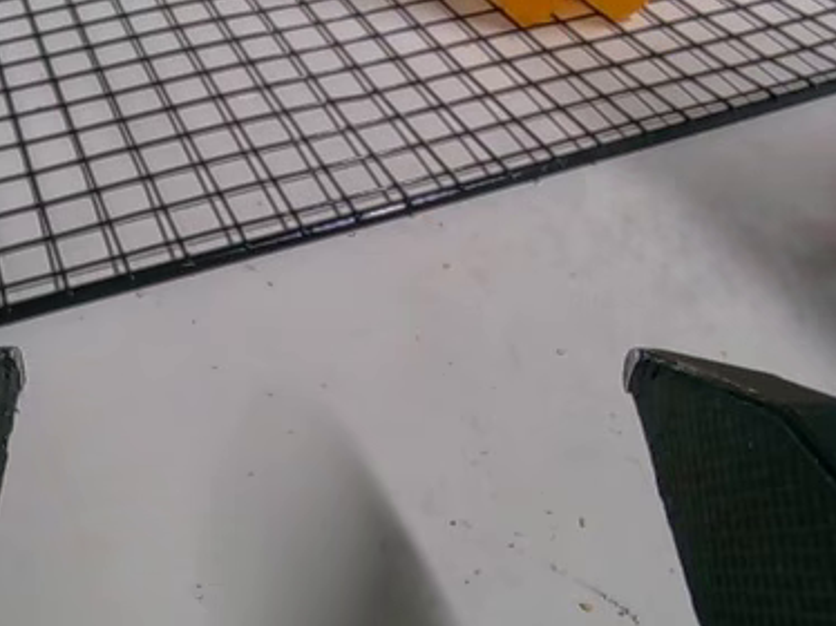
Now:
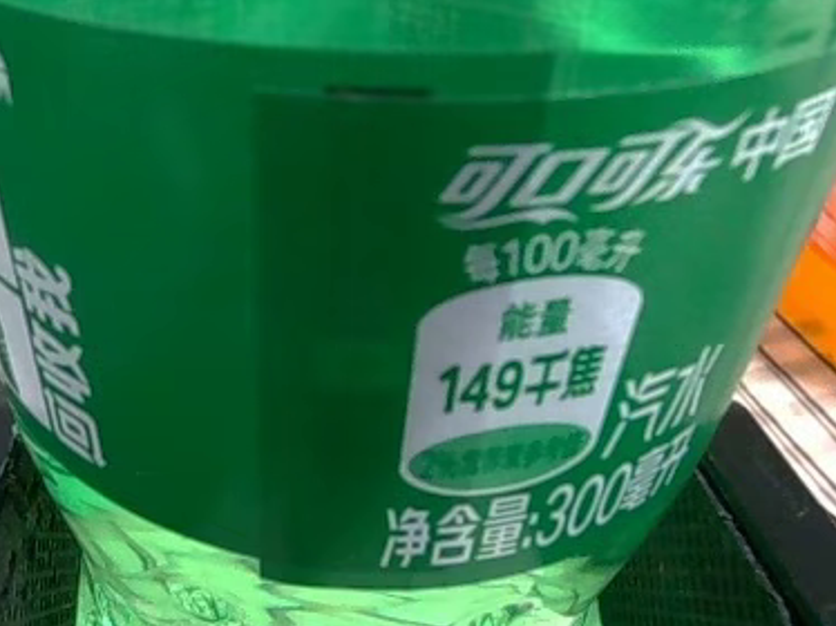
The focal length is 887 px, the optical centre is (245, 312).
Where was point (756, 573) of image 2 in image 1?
out of view
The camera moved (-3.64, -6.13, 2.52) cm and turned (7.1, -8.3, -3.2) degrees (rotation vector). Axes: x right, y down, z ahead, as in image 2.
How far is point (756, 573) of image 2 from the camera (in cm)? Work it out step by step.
Match in image 1: out of view, so can't triangulate
Estimated depth ≈ 6.2 cm
